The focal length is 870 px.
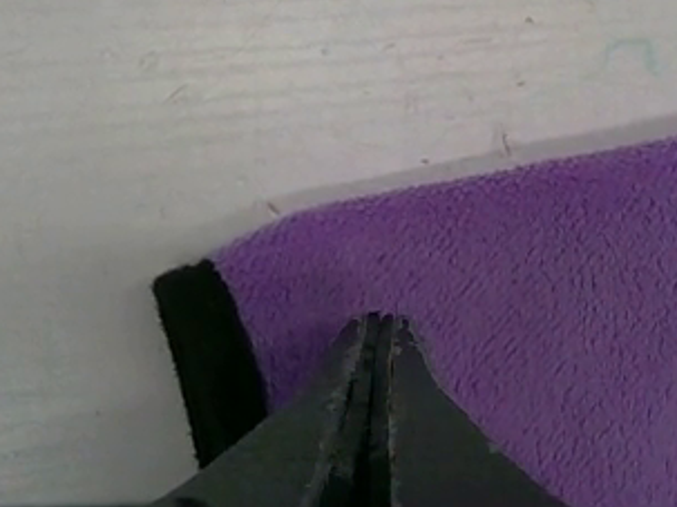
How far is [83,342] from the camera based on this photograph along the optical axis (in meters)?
0.17

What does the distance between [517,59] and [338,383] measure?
96 millimetres

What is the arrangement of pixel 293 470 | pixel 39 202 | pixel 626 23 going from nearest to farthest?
pixel 293 470 < pixel 39 202 < pixel 626 23

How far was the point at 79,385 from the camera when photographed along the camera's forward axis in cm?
16.6

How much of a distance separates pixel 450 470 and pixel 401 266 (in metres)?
0.09

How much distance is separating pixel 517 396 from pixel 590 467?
2.3 centimetres

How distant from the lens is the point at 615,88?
184 mm

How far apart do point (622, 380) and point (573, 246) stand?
0.099ft

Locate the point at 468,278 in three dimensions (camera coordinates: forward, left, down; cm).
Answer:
(17.2, -2.6, 0.5)

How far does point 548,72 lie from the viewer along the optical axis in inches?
7.13

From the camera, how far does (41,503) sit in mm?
166

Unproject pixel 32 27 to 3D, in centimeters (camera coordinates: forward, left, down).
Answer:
(16.1, 5.5, -4.1)

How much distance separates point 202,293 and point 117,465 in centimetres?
3.5

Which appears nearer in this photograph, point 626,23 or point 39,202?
point 39,202

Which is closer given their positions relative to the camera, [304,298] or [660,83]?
[304,298]

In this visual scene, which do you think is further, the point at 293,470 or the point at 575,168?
the point at 575,168

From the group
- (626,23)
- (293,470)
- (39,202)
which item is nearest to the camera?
(293,470)

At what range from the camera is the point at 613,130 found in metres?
0.18

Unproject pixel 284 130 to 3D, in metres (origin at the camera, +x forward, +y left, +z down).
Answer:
(0.171, 0.010, -0.024)

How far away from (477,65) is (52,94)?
0.08 metres

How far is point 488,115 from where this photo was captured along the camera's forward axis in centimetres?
17.9

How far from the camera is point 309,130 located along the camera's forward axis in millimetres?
172

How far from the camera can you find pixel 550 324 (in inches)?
6.91
